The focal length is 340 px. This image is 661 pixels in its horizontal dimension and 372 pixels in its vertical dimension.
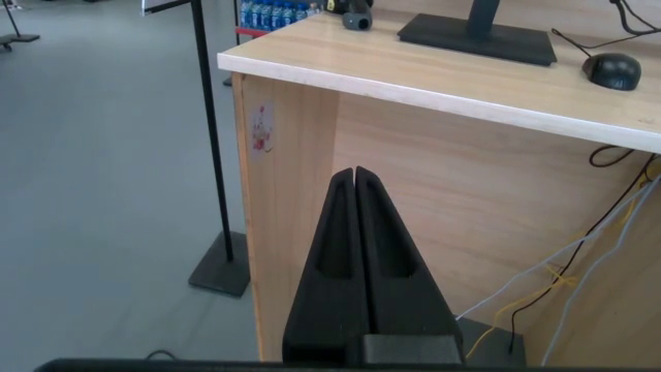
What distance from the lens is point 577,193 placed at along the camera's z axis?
81.3 cm

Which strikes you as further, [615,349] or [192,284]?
[192,284]

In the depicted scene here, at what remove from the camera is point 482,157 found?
827mm

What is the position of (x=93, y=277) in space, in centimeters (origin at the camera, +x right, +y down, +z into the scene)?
(-84.9, 31.4, 125.2)

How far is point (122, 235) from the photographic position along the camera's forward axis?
138.9 centimetres

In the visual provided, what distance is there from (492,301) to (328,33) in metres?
1.04

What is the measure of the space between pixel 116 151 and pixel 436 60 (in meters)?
1.83

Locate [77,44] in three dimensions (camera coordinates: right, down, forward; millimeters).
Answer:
(-2006, -1224, 2765)

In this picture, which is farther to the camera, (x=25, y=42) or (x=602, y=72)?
(x=25, y=42)

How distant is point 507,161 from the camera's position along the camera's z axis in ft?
2.68

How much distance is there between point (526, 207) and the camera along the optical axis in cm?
87.8

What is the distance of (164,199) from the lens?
1537 mm

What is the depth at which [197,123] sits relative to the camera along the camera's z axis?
6.437 ft

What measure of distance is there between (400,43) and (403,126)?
14.68 inches

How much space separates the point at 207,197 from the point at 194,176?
0.581 ft

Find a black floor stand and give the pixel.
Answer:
(214, 154)

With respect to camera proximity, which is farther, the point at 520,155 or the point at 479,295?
the point at 479,295

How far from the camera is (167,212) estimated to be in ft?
4.86
